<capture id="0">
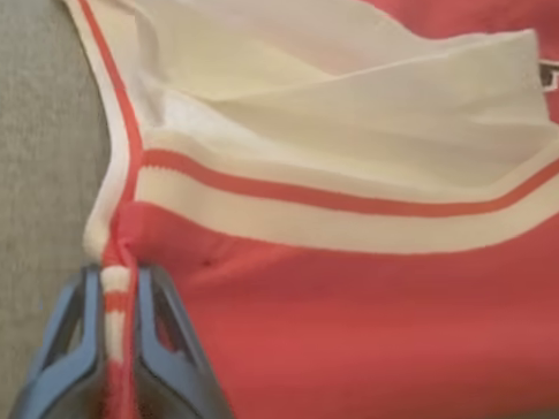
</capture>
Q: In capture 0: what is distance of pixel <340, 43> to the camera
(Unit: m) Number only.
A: 0.187
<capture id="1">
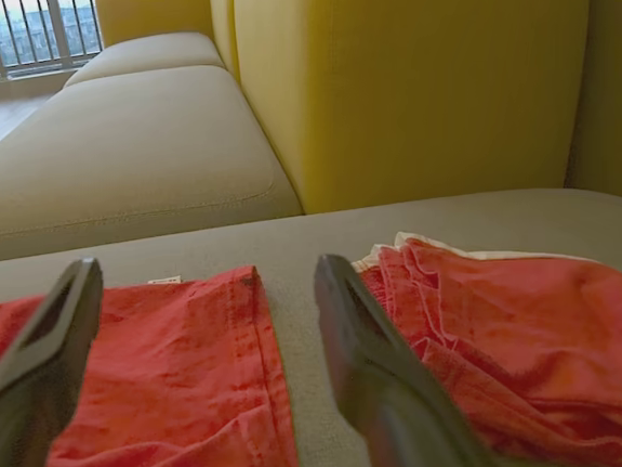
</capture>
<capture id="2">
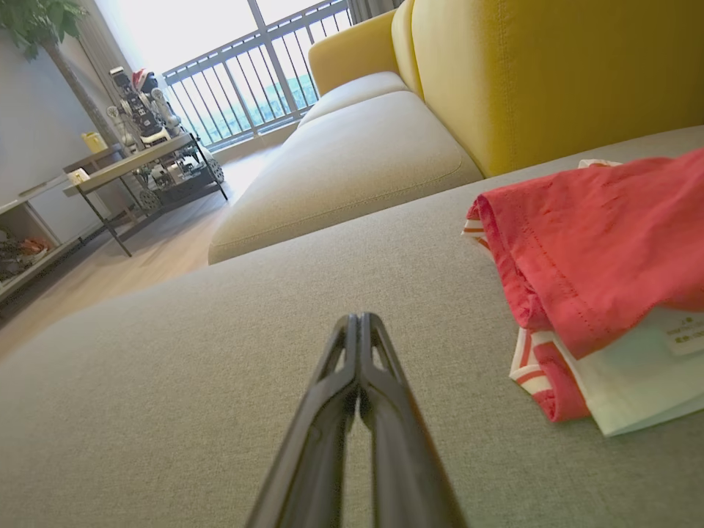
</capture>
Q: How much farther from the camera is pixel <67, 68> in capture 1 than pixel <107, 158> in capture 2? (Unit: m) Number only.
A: 0.795
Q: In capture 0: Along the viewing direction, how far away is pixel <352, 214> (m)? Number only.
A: 0.143
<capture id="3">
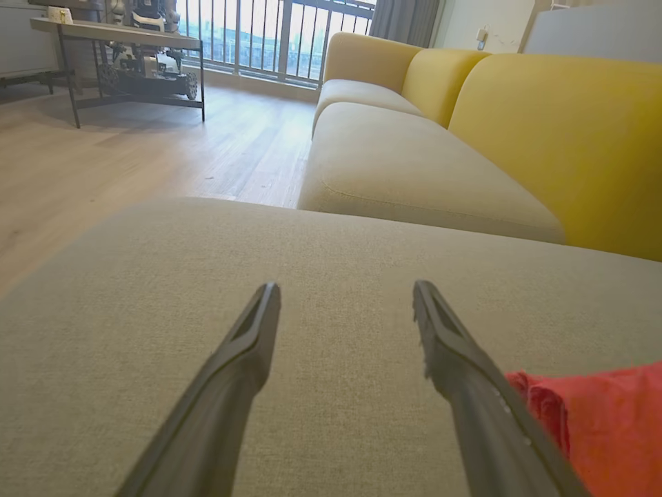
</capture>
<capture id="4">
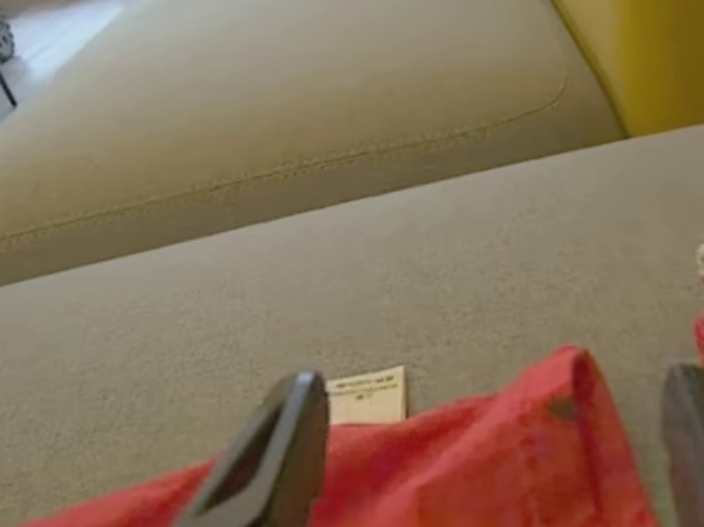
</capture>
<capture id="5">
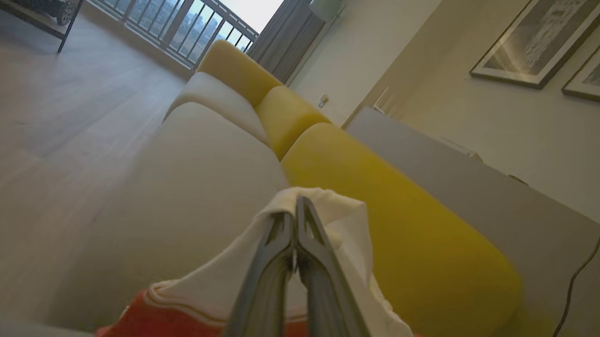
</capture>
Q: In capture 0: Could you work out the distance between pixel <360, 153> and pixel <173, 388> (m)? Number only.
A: 0.104
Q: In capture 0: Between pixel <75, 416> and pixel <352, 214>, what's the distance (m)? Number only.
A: 0.090
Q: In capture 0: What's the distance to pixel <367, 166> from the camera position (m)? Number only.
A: 0.164
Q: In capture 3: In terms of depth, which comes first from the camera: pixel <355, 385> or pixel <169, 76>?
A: pixel <355, 385>
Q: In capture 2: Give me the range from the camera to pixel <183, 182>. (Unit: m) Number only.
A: 2.892
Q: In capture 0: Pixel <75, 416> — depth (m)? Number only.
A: 0.068
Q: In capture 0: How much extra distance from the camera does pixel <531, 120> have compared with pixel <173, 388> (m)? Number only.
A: 0.110
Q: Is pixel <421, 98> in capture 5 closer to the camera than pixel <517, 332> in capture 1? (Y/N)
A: N
